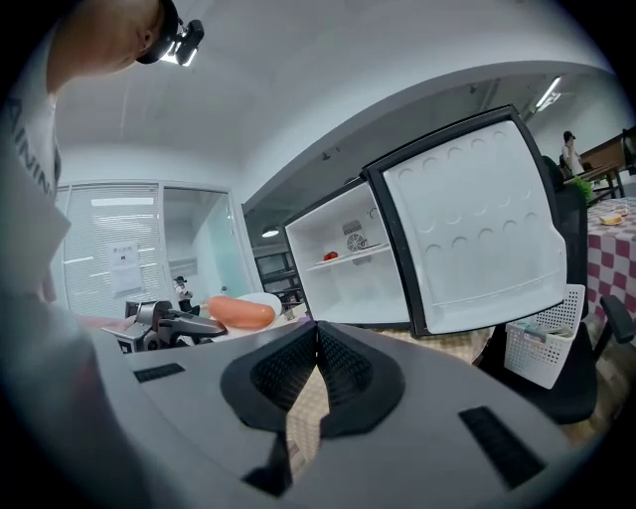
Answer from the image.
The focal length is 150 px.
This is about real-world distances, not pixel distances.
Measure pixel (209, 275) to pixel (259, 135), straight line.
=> distance from pixel (209, 275) to pixel (259, 135) is roughly 2.17 m
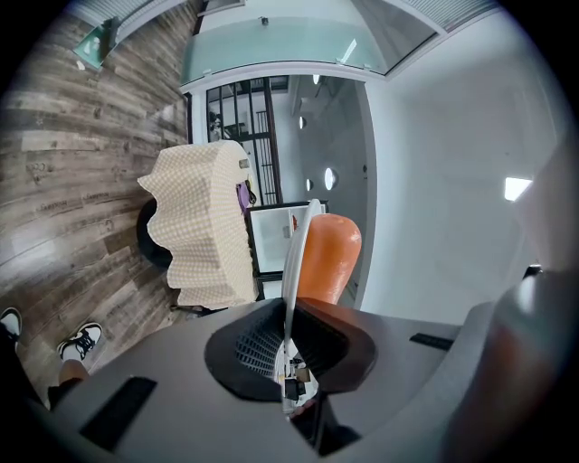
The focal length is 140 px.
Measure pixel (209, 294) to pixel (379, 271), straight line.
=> distance from pixel (209, 294) to pixel (379, 271) is roughly 2.09 m
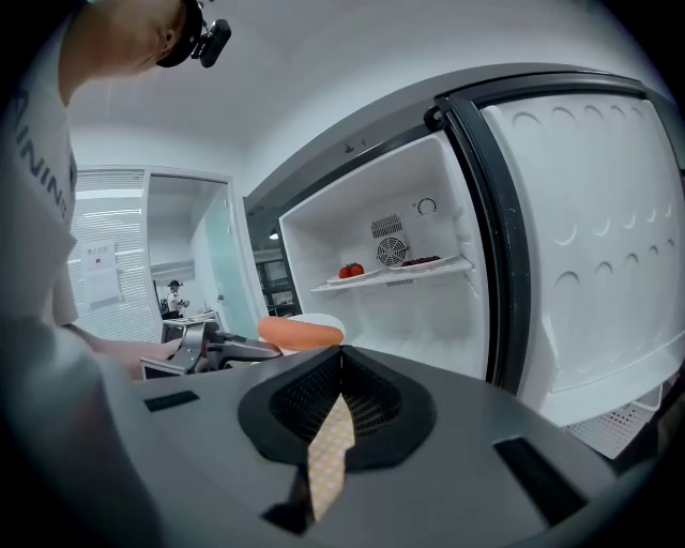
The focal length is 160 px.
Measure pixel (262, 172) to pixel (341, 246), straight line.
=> distance from pixel (262, 172) to pixel (341, 246) is roughly 1.55 m
